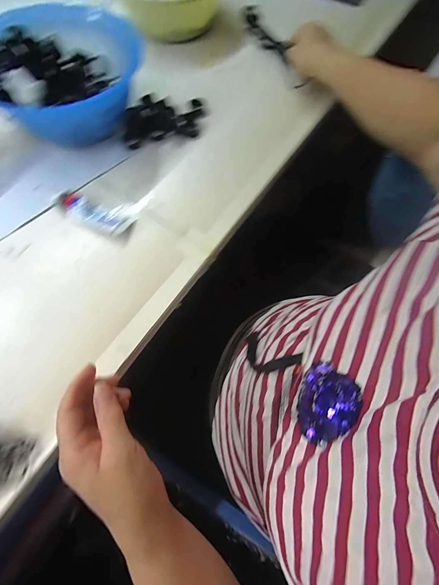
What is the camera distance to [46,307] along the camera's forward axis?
0.301m

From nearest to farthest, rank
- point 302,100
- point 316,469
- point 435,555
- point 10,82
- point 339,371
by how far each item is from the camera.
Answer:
1. point 435,555
2. point 316,469
3. point 339,371
4. point 10,82
5. point 302,100

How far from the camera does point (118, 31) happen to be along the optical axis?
35.2cm

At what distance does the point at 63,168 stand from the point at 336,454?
0.496 meters

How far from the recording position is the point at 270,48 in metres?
0.482

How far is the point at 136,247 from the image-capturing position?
328mm

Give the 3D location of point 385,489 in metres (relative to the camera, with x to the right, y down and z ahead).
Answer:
(0.110, 0.132, 0.186)

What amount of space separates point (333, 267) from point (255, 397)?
57.7 cm

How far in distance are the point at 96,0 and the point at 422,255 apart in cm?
92.0

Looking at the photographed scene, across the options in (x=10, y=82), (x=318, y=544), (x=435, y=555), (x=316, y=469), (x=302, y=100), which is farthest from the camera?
(x=302, y=100)

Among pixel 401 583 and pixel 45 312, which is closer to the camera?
pixel 401 583

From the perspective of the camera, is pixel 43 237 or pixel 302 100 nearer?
pixel 43 237

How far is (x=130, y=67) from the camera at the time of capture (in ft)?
1.245

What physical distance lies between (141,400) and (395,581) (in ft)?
1.174

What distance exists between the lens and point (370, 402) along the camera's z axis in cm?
22.7

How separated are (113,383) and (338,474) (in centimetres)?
19.4

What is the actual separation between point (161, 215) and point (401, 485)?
35.6 cm

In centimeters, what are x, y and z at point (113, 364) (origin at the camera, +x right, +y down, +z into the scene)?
(-12.3, 8.1, 28.0)

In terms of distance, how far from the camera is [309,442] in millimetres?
236

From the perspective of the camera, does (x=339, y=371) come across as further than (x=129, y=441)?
Yes

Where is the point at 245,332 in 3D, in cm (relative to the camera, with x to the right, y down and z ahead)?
(4.1, 6.6, 43.7)

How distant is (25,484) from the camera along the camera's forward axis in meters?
0.234

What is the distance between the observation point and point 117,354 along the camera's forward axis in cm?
28.7
